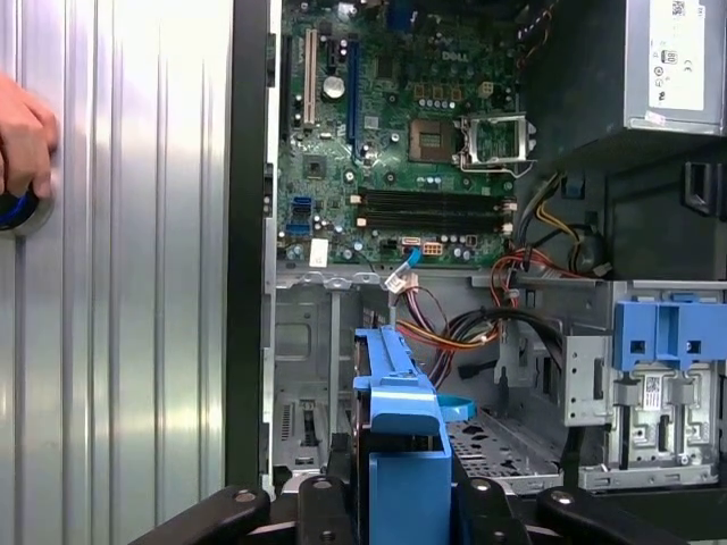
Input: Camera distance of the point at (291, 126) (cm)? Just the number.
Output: 41
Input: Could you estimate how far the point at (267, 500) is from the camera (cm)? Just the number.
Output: 10
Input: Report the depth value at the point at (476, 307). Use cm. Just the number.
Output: 45
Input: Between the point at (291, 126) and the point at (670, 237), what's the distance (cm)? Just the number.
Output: 35
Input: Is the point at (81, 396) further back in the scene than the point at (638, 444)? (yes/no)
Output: yes
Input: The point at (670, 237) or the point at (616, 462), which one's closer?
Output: point at (616, 462)
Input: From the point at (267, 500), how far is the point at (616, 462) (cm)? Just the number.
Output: 29
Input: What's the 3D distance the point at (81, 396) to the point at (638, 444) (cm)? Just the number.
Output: 46
